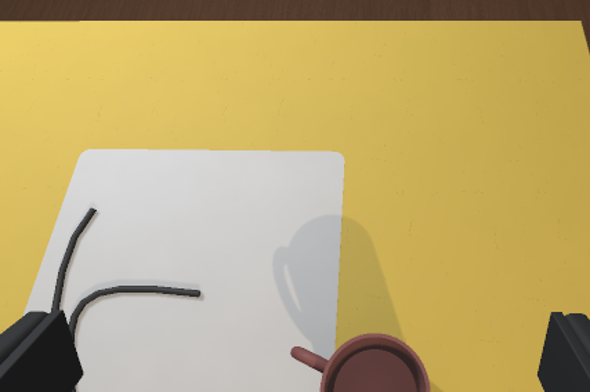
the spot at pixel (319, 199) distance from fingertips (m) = 0.406
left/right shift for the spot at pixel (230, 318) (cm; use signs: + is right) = -11.8
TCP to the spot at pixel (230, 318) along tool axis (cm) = 28.0
